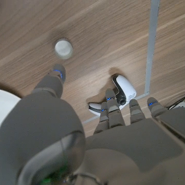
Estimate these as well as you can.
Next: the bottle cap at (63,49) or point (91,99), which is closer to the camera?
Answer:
The bottle cap at (63,49).
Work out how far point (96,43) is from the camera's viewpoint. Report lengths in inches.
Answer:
Roughly 11.0 in.
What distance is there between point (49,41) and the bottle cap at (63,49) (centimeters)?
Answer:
Roughly 3.1 cm.
